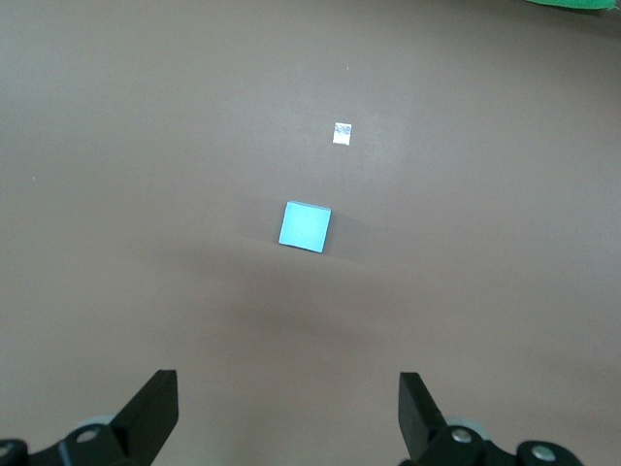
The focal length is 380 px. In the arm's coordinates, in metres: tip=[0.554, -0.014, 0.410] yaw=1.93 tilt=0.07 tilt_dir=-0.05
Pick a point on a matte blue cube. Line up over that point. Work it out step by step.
Matte blue cube: at (305, 222)
Where the gripper would land: (313, 241)
Offset right in the picture ~ -0.011 m
Offset up in the picture ~ 0.027 m
Picture right, in the arm's axes = (cos(yaw), sin(yaw)) = (cos(1.93), sin(1.93)) = (-0.352, 0.936)
Picture up, in the arm's axes = (-sin(yaw), cos(yaw)) = (-0.936, -0.352)
Move = offset right * picture right + offset up * picture up = -0.011 * (-0.352, 0.936) + 0.027 * (-0.936, -0.352) = (-0.021, -0.020) m
Goal = tip + move = (0.554, -0.014) + (-0.021, -0.020) = (0.533, -0.034) m
Length of the move = sqrt((-0.021)**2 + (-0.020)**2) = 0.029 m
Lined up to begin with (within 0.02 m)? 0.029 >= 0.02, so no
